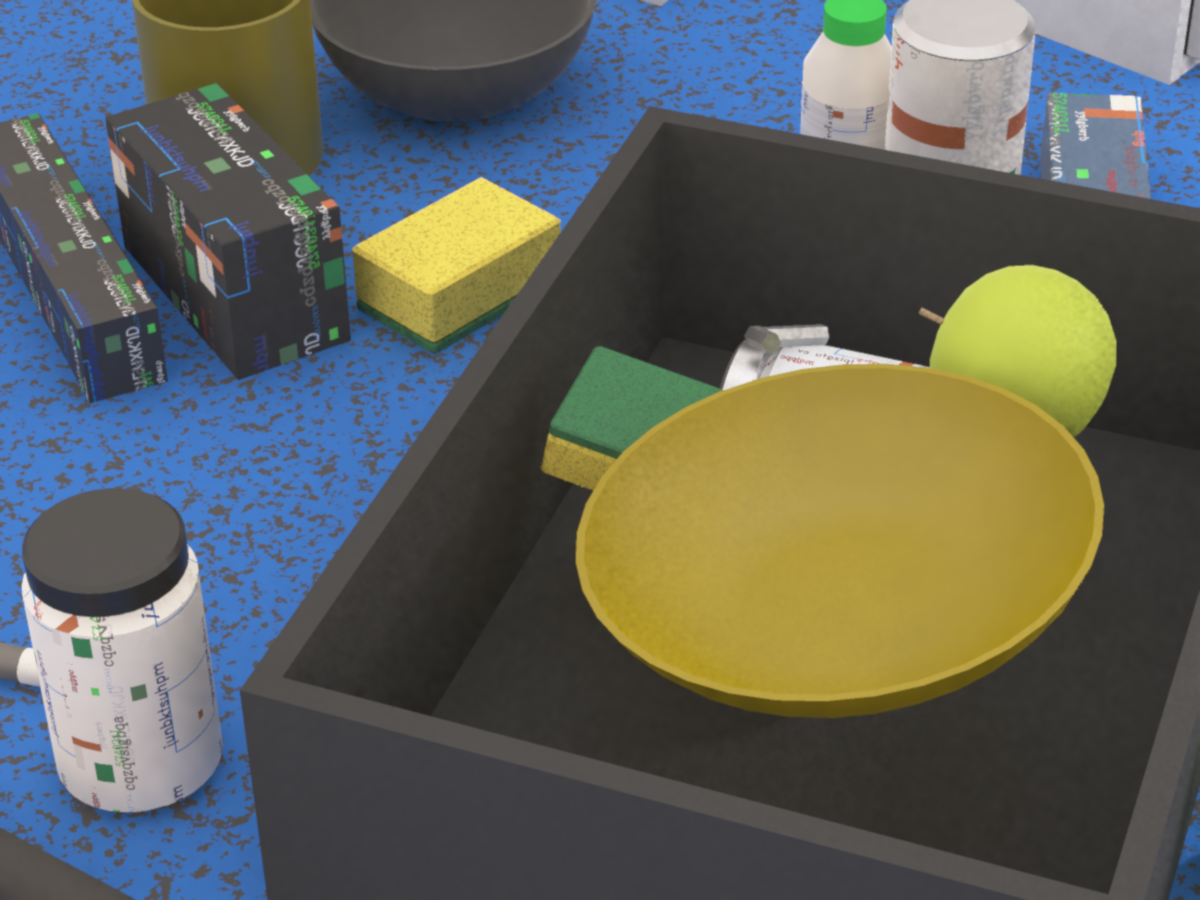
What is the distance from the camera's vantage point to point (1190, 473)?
3.725ft

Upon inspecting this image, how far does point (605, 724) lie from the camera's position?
1.02m

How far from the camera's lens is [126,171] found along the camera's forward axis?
48.86 inches

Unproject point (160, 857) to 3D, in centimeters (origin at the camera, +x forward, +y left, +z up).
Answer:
(96.8, 16.4, -15.2)

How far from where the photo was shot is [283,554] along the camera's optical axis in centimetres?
110.4

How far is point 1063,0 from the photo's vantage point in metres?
1.42

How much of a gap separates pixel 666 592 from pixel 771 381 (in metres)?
0.10

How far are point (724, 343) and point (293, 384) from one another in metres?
0.20

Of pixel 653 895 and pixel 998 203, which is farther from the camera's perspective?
pixel 998 203

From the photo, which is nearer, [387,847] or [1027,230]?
[387,847]

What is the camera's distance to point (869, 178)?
1.13 metres

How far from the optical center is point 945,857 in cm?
80.3

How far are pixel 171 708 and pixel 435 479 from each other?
128 millimetres

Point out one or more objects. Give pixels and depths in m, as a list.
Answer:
- bowl (451, 46): 1.432 m
- box (230, 229): 1.163 m

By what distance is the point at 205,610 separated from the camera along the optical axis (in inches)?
42.38

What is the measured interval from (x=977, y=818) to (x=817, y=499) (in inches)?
5.28

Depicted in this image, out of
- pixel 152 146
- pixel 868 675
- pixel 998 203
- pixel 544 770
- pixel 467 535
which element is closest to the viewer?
pixel 544 770

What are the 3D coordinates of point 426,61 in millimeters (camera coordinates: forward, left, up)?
(1422, 95, 212)
